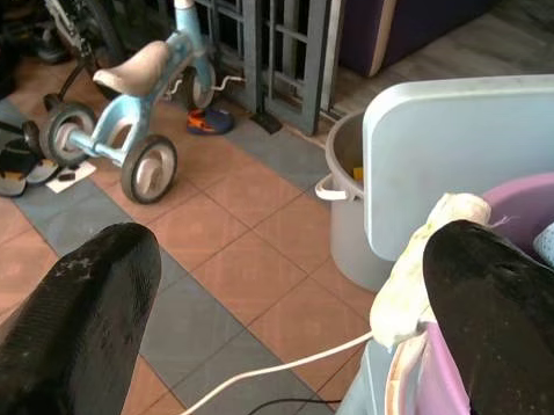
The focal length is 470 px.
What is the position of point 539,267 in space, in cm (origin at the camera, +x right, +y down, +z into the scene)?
(4.1, 0.9, 7.4)

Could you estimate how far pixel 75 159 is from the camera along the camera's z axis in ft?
4.08

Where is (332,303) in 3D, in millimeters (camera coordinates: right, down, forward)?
(118, 206, 1003)

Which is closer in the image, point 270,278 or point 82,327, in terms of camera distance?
point 82,327

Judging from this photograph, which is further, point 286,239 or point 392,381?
point 286,239

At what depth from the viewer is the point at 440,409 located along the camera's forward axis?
11.57 inches

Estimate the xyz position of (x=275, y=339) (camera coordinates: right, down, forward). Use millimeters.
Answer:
(-4, 269, 945)

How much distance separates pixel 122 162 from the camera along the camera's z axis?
1160mm

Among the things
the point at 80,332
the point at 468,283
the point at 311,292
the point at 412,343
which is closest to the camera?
the point at 80,332

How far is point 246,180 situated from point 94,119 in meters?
0.45

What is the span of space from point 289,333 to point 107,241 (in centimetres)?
91.1

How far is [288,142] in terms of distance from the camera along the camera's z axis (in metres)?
1.36

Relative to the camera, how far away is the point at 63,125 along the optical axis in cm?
120.3

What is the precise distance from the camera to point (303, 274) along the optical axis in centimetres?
105.0

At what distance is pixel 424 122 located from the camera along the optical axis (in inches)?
16.13

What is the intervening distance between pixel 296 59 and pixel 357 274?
0.65 meters

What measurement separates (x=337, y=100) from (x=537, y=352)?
147.7 centimetres

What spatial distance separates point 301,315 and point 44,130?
31.18 inches

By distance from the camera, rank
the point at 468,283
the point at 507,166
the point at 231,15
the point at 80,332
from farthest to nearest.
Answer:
the point at 231,15
the point at 507,166
the point at 468,283
the point at 80,332

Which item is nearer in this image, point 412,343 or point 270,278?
point 412,343

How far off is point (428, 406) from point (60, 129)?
1.15m

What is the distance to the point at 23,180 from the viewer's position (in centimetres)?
119.3

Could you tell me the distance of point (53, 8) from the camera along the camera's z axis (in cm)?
139.2
